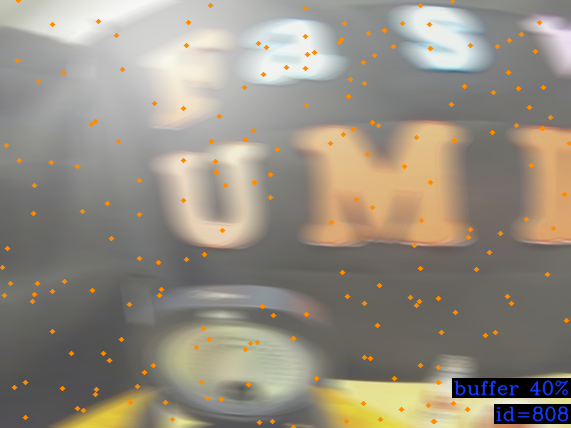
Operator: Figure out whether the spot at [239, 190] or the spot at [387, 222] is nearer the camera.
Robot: the spot at [387, 222]
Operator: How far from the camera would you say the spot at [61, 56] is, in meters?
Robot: 0.973 meters
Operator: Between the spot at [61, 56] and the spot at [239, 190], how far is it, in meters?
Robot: 0.971 meters
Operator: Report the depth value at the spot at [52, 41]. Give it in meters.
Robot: 0.927 meters
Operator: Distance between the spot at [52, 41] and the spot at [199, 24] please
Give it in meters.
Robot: 0.613 meters
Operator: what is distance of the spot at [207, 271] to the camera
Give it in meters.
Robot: 1.003 meters
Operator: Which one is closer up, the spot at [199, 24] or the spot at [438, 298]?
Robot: the spot at [438, 298]
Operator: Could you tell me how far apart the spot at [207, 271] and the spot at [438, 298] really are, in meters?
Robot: 0.670 meters
